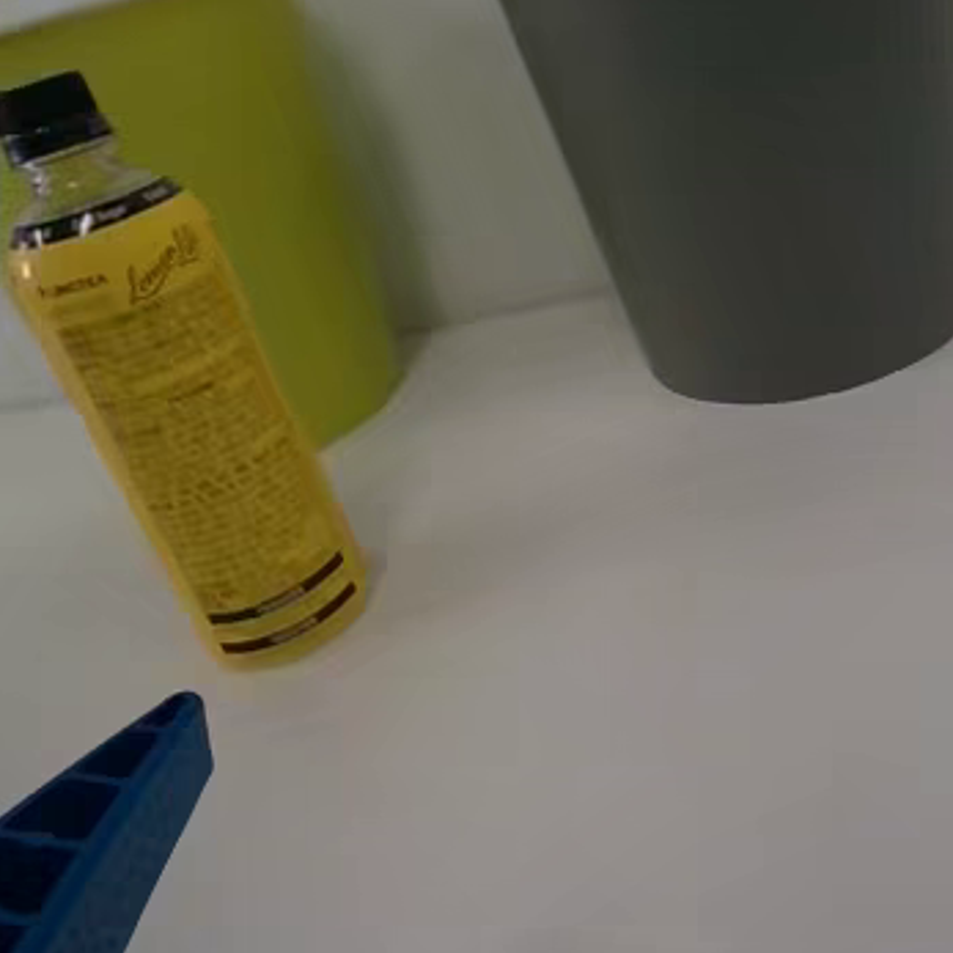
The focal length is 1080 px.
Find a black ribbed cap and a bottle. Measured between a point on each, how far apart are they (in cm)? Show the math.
Black ribbed cap: at (50, 113), depth ≈ 31.6 cm
Bottle: at (138, 303), depth ≈ 32.4 cm
Difference in the image plane ≈ 6.0 cm
Depth difference = 32.4 - 31.6 = 0.8 cm
Total distance = √(difference in the image plane² + depth difference²) = √(6.0² + 0.8²) = 6.1 cm
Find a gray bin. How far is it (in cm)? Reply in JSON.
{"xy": [751, 64], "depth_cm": 39.3}
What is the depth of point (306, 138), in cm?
52.2
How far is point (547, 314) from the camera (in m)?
0.646
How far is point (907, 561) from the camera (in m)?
0.341
